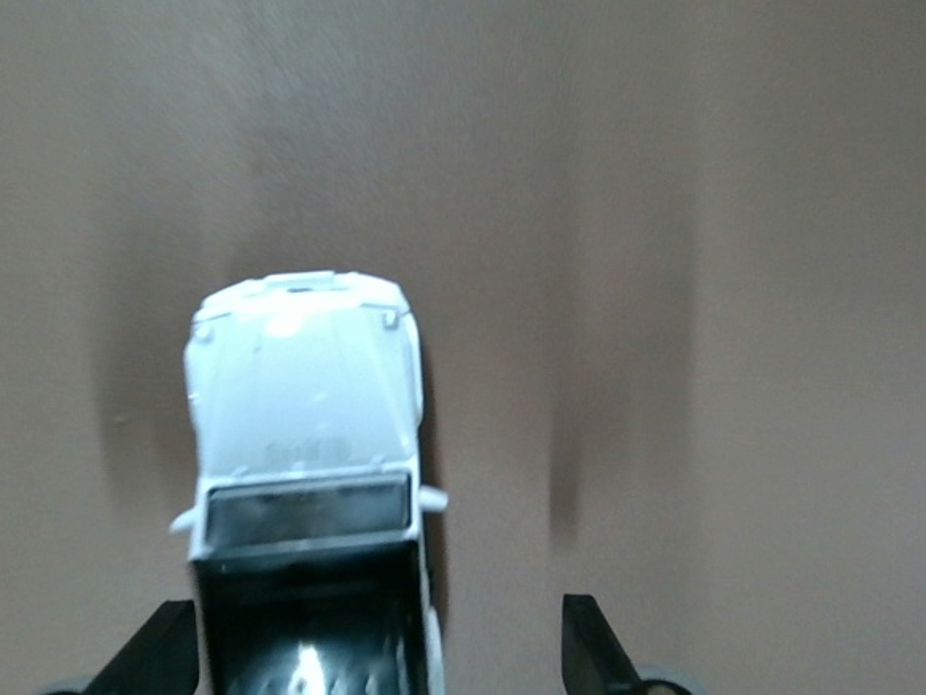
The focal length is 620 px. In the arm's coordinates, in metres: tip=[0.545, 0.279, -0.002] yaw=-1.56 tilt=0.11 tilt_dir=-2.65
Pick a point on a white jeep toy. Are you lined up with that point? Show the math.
White jeep toy: pixel (306, 401)
Spot straight below the gripper: (383, 610)
Offset right in the image ≈ -0.014 m
Offset up in the image ≈ 0.062 m
Image right, in the arm's axes = (cos(yaw), sin(yaw)) = (cos(-1.56), sin(-1.56)) = (0.011, -1.000)
Image up, in the arm's axes = (-sin(yaw), cos(yaw)) = (1.000, 0.011)
Move = offset right × image right + offset up × image up = -0.014 × (0.011, -1.000) + 0.062 × (1.000, 0.011) = (0.062, 0.015) m
New position = tip + move = (0.545, 0.279) + (0.062, 0.015) = (0.607, 0.294) m
Length of the move = √(0.062² + 0.015²) = 0.064 m
Lined up (within 0.02 m)? 0.064 ≥ 0.02, so no
